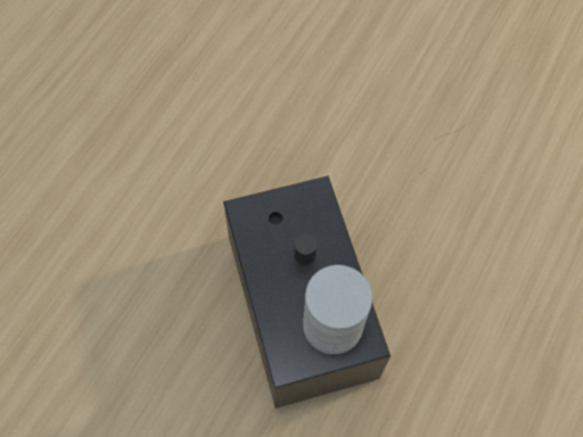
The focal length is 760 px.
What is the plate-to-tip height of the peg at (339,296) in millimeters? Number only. 29
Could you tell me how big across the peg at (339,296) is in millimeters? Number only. 20
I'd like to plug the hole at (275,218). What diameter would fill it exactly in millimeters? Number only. 5
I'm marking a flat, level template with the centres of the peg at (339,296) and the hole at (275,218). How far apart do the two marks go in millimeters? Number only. 43
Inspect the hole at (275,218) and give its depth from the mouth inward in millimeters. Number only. 4
